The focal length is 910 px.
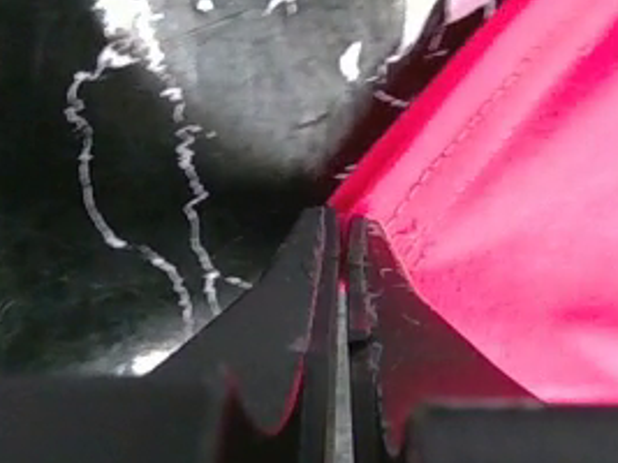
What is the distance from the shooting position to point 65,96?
13.3cm

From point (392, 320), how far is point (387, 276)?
0.054 feet

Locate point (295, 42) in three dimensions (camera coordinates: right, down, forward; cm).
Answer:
(-0.2, -3.0, 14.3)

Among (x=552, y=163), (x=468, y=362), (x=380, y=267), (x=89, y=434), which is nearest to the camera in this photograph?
(x=89, y=434)

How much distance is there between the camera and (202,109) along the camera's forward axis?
141 millimetres

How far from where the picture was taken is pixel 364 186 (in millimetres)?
151

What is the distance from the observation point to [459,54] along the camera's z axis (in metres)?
0.153

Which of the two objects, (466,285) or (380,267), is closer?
(380,267)

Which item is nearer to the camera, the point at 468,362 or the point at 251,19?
the point at 468,362

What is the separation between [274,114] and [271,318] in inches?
2.09

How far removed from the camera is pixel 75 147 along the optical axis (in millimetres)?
136

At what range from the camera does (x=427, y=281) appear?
160mm

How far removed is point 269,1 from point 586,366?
0.093 metres

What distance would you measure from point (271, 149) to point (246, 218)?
0.012 m

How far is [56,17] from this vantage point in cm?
12.8

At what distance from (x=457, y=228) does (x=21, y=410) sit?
0.129 metres

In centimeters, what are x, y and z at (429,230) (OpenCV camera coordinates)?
(2.1, 0.0, 15.7)

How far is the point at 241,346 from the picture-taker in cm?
9.3

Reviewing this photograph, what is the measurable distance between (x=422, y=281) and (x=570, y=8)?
0.055m

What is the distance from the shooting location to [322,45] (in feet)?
0.475

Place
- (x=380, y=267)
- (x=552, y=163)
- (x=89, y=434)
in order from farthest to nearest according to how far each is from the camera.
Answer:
1. (x=552, y=163)
2. (x=380, y=267)
3. (x=89, y=434)

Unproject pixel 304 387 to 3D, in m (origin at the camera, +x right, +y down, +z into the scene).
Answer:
(0.000, 0.014, 0.082)

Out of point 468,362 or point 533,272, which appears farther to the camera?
point 533,272
